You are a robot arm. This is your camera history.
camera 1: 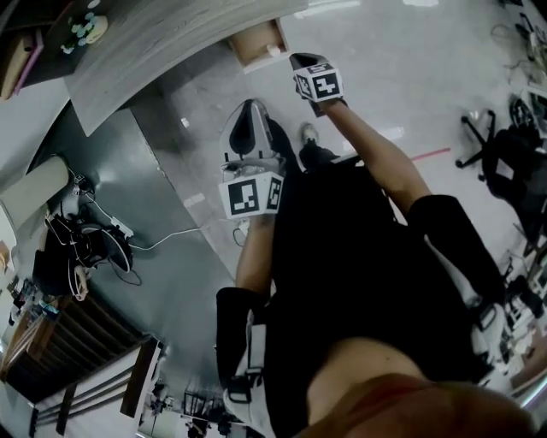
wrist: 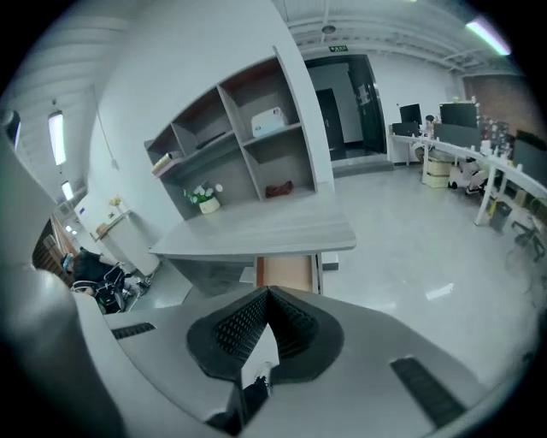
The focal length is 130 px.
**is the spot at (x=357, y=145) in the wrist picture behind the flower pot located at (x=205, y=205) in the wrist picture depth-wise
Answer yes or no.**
yes

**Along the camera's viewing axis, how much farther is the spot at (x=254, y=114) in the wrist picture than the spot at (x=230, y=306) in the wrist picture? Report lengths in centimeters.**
About 40.9 centimeters.

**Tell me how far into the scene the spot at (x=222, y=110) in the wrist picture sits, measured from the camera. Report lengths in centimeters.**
Roughly 48.2 centimeters from the viewpoint.

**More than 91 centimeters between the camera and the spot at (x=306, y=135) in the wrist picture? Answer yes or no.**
no

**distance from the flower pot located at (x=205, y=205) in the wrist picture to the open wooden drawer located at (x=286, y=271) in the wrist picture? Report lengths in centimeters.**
Around 61.4 centimeters.

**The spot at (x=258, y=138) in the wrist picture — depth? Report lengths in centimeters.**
44.2 centimeters from the camera.

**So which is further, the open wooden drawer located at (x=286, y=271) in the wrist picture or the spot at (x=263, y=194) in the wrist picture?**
The spot at (x=263, y=194) in the wrist picture is farther.

